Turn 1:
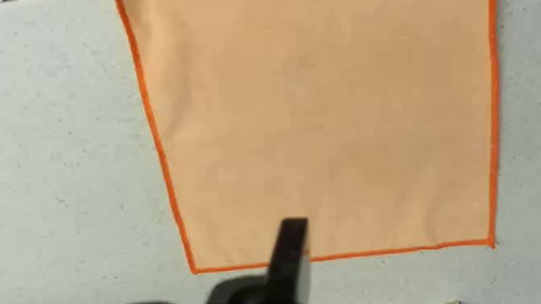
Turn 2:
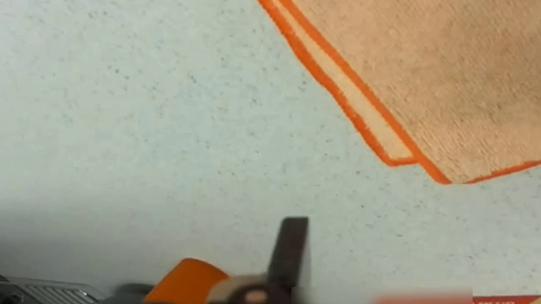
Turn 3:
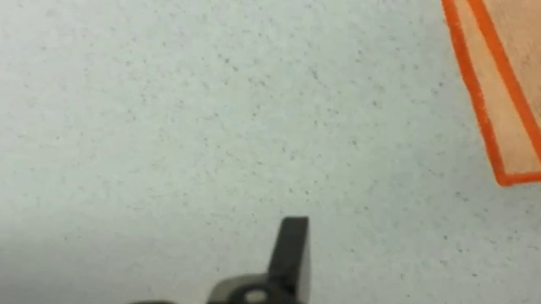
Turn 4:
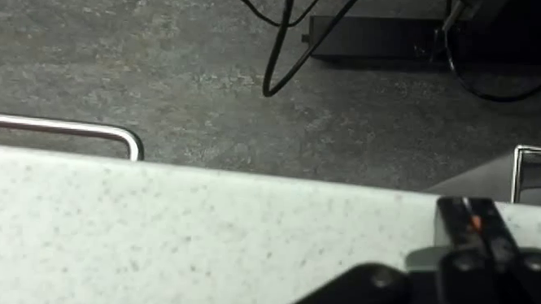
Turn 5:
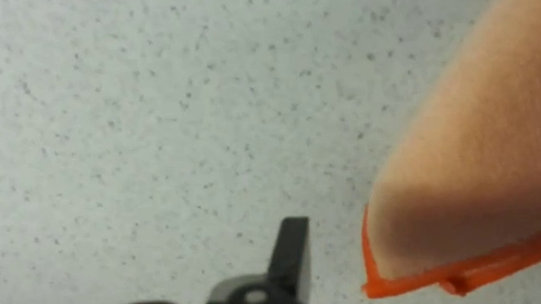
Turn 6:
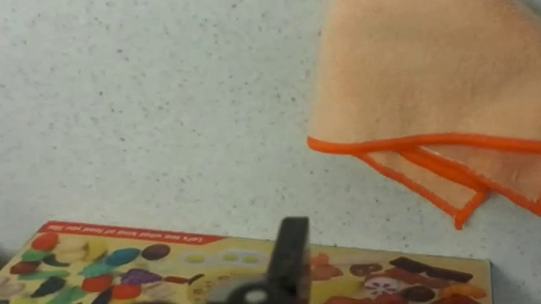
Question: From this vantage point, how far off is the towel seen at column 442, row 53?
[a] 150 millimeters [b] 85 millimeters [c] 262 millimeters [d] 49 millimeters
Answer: c

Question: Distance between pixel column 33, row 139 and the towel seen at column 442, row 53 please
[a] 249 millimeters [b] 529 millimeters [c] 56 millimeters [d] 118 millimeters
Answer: a

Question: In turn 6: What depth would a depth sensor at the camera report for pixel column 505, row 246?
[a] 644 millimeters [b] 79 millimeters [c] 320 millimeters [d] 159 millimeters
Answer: c

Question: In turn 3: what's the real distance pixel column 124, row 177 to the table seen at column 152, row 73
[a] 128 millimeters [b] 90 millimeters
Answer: b

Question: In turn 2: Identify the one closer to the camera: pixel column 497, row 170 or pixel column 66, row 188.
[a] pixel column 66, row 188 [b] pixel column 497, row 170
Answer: b

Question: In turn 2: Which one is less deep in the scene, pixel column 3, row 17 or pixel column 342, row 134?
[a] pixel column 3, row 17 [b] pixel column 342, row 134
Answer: b

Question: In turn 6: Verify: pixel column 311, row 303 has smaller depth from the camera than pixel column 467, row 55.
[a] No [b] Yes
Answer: a

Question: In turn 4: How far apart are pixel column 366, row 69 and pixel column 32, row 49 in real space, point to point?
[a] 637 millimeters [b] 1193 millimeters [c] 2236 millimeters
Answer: a

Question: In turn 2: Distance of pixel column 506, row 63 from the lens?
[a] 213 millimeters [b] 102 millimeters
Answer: a

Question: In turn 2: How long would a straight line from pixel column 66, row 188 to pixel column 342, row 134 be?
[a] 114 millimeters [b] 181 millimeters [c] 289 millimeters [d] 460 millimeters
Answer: c

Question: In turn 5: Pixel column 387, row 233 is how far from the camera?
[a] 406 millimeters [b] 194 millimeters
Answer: b

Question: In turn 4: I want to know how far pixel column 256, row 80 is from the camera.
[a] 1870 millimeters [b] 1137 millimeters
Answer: b

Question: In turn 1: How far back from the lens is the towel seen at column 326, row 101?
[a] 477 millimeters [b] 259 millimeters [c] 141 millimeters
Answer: a

